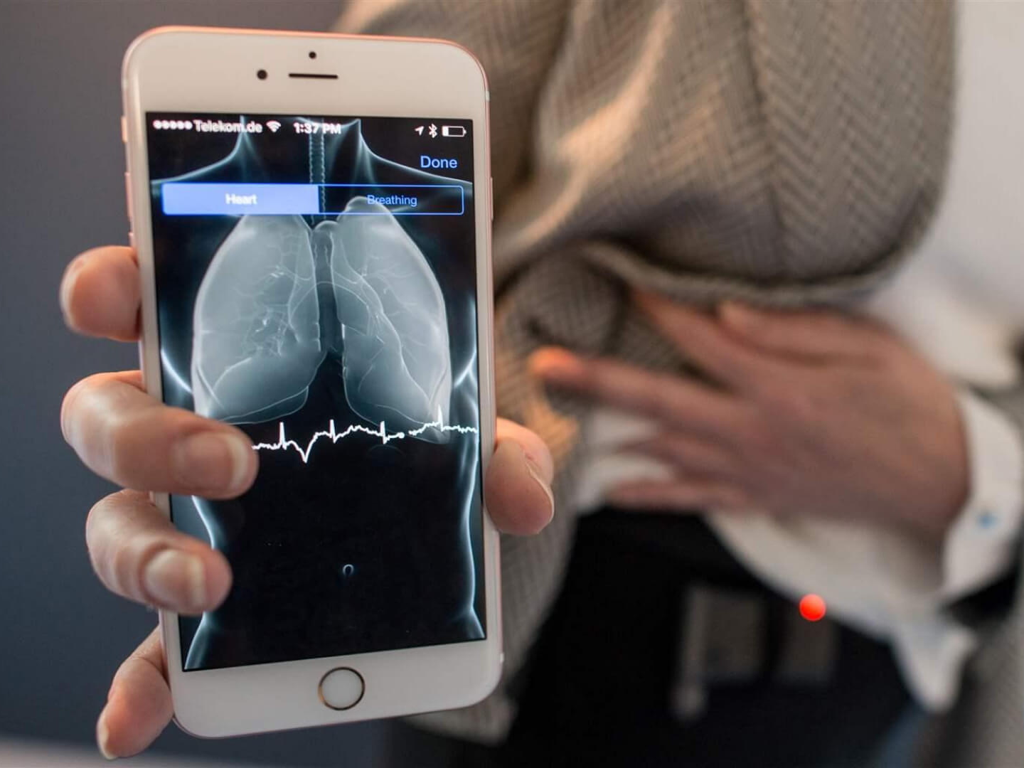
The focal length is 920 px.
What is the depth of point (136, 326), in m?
0.254
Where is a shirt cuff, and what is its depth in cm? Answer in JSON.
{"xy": [987, 502], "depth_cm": 38.0}
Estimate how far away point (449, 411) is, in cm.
28.2
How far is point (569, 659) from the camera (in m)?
0.378
